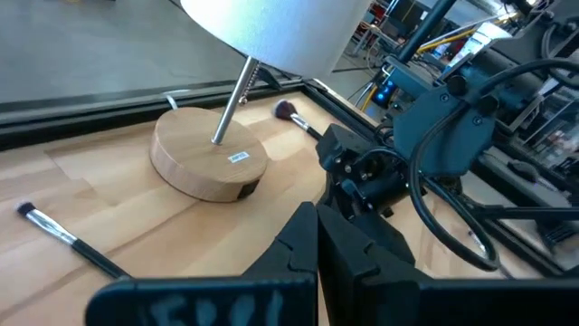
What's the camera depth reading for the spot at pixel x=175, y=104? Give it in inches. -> The camera is separated from the spot at pixel x=175, y=104 by 15.5 inches.
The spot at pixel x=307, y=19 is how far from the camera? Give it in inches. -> From the viewpoint of this photo, the spot at pixel x=307, y=19 is 8.6 inches away.
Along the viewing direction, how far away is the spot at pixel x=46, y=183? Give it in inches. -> The z-distance from the camera to the spot at pixel x=46, y=183 is 9.9 inches.
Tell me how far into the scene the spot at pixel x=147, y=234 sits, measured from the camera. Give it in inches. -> The distance between the camera and the spot at pixel x=147, y=234 comes out to 10.3 inches.
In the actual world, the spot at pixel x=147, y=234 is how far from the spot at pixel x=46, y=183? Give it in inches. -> The Euclidean distance from the spot at pixel x=147, y=234 to the spot at pixel x=46, y=183 measures 3.8 inches.
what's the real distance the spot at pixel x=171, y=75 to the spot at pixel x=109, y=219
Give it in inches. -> The Euclidean distance from the spot at pixel x=171, y=75 to the spot at pixel x=109, y=219 measures 86.8 inches.
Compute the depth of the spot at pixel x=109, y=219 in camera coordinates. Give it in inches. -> The z-distance from the camera to the spot at pixel x=109, y=219 is 10.0 inches.
